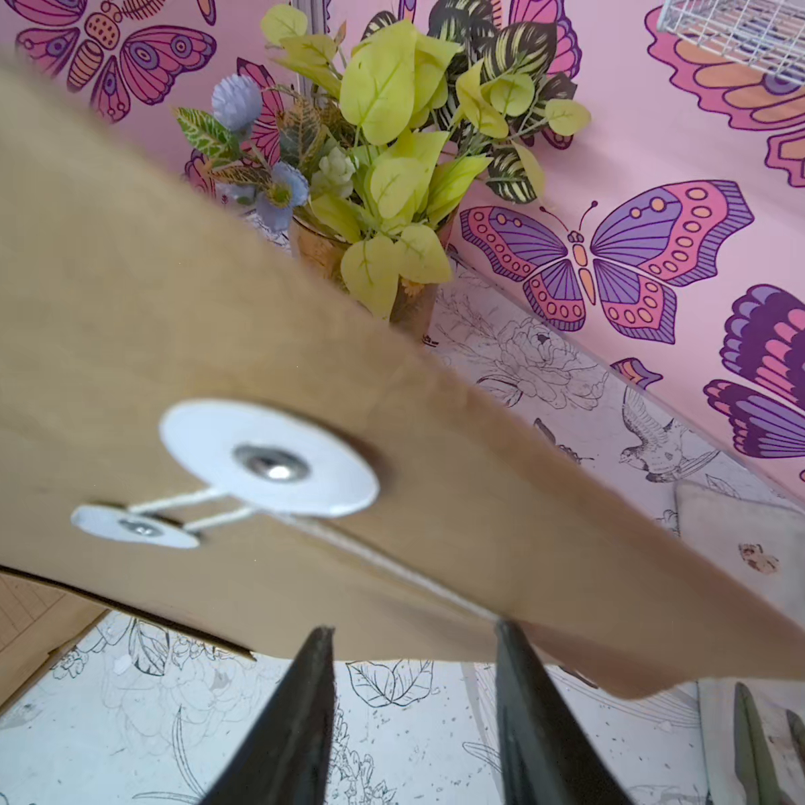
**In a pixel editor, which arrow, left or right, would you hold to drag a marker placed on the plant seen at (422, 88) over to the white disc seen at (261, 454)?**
Left

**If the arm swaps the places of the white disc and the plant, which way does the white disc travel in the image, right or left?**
Right

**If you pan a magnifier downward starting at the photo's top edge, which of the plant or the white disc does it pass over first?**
The plant

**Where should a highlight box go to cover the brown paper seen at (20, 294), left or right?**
Left

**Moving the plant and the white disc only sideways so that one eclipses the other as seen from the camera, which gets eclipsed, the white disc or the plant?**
The plant

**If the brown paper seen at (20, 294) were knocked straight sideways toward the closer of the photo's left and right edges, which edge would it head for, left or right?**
Left

